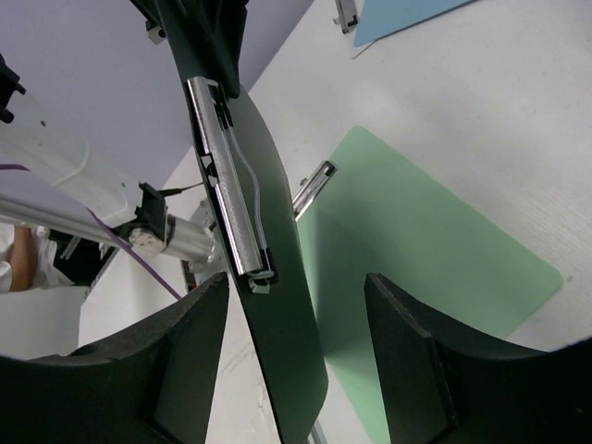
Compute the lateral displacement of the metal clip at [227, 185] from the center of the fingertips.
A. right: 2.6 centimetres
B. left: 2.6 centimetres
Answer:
B
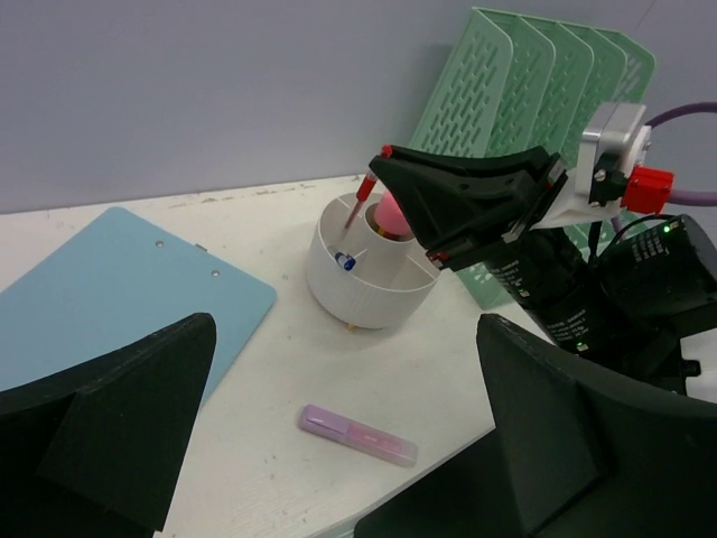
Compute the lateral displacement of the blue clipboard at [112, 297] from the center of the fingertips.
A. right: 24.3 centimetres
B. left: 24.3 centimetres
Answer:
B
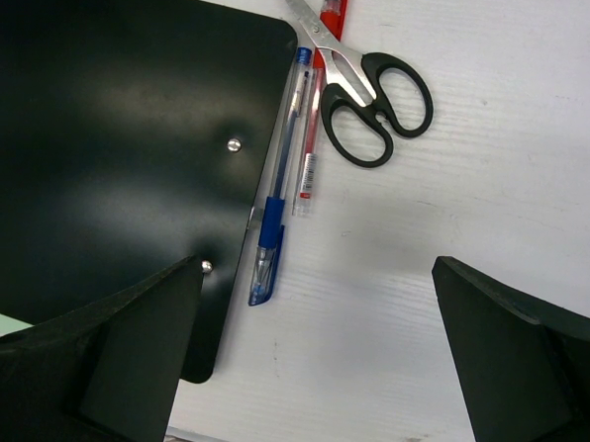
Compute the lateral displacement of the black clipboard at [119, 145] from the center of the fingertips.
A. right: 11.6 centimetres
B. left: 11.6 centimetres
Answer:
B
